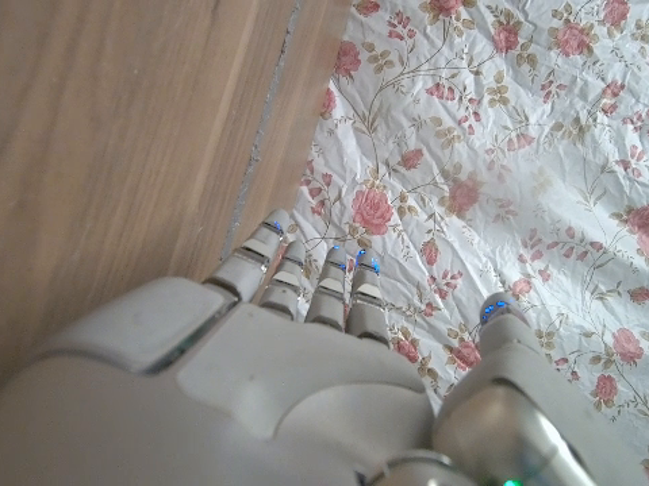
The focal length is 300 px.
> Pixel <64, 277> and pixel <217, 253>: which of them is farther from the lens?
Pixel <217, 253>.
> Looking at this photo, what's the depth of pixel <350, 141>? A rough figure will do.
568 mm.
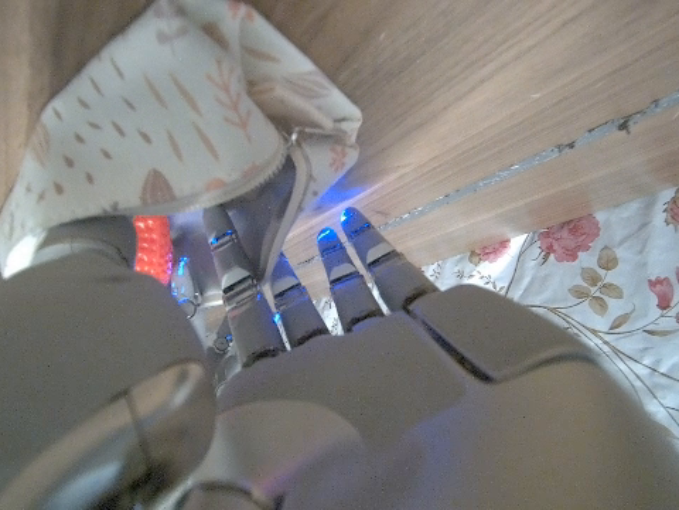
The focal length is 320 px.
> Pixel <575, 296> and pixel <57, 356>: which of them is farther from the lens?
Pixel <575, 296>.
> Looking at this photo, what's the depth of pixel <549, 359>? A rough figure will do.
66 mm.
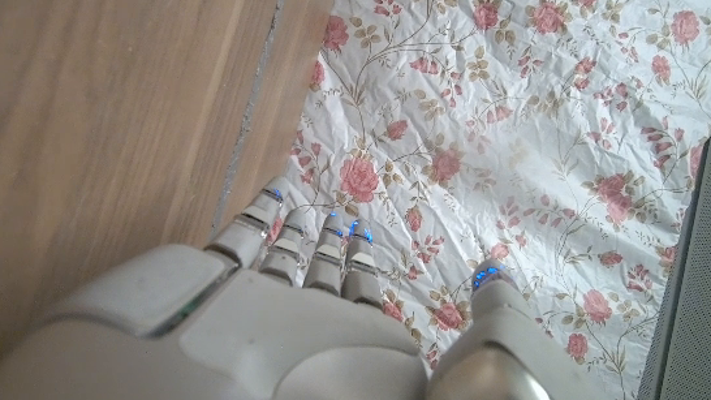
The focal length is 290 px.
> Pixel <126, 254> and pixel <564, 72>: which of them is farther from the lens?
Pixel <564, 72>.
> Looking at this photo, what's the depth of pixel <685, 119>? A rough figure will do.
607 mm.
